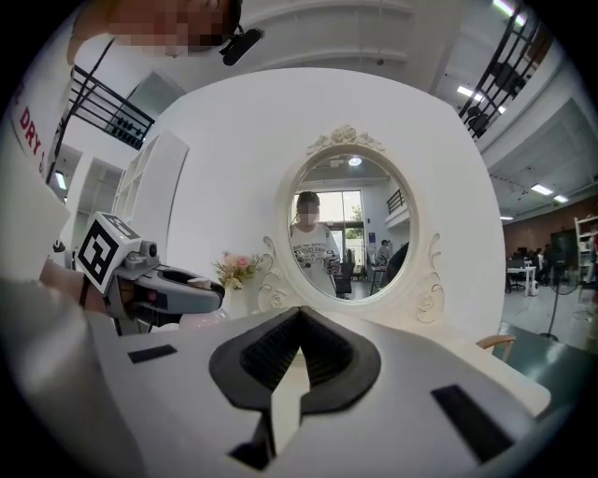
Measured from the camera, pixel (275, 195) is 0.54m away.
In camera coordinates, pixel (234, 167) has a depth of 0.63m.
The real-world distance between pixel (295, 287) and pixel (297, 156) is approximately 0.50m.
Straight-line distance, pixel (231, 123) to pixel (358, 302): 1.18m.
The estimated distance from pixel (234, 167) to pixel (275, 195) is 0.31m.
Pixel (231, 123) is at a depth of 0.71m.
Of pixel (358, 302) and pixel (297, 156), the shallower in depth is pixel (358, 302).
